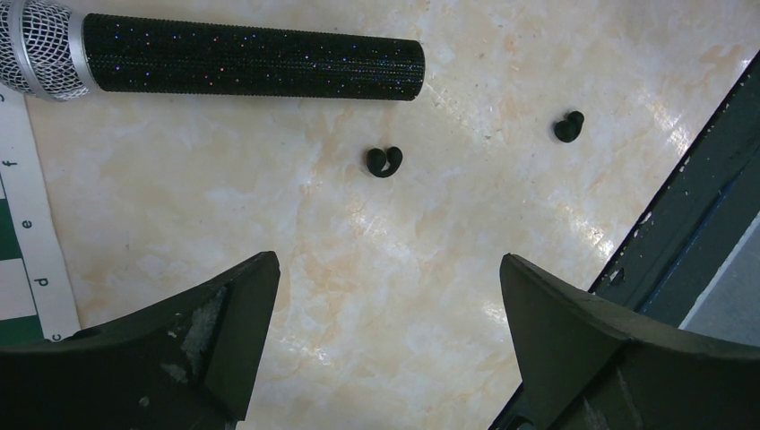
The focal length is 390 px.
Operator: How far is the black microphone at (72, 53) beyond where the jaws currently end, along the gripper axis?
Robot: 4.0 in
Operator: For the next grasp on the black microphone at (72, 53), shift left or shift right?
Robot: left
